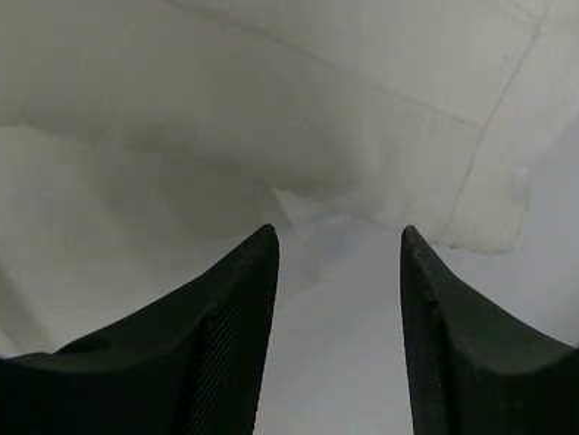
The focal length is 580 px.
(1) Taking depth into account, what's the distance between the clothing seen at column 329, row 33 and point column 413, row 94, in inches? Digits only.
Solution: 1.3
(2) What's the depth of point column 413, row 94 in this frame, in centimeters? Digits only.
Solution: 16.9
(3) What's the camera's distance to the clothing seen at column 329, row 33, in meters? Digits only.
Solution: 0.154
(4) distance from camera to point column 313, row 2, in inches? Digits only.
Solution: 5.8
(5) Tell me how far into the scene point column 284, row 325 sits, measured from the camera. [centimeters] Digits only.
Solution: 20.5
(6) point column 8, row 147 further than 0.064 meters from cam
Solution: Yes
